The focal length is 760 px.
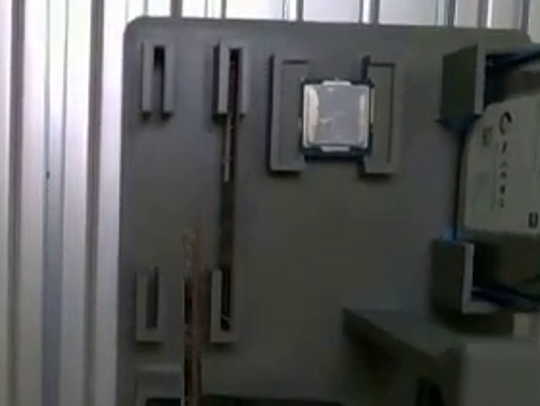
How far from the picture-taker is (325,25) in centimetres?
39.4

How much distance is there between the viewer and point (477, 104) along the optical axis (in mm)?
370

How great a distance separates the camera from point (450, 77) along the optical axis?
1.295ft

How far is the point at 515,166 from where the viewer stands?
13.96 inches

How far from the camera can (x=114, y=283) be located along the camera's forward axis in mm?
382

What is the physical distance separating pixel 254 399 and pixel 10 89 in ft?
0.64

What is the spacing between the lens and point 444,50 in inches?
15.97

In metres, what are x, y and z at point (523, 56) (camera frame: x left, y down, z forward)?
(-0.108, -0.062, 0.358)

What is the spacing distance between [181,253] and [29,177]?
8.6cm

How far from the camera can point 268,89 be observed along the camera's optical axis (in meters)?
0.39

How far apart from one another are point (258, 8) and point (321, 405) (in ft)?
0.65

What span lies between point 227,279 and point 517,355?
6.01 inches

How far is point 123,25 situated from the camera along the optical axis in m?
0.38

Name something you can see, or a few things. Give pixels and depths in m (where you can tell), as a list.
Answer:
- empty holder grooves (150, 303): 0.373 m
- ram (191, 353)

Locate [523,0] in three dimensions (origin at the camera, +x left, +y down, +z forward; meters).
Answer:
(-0.126, -0.102, 0.422)

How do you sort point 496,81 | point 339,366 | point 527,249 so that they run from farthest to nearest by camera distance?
point 339,366, point 496,81, point 527,249

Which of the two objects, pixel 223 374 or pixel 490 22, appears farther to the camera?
pixel 490 22
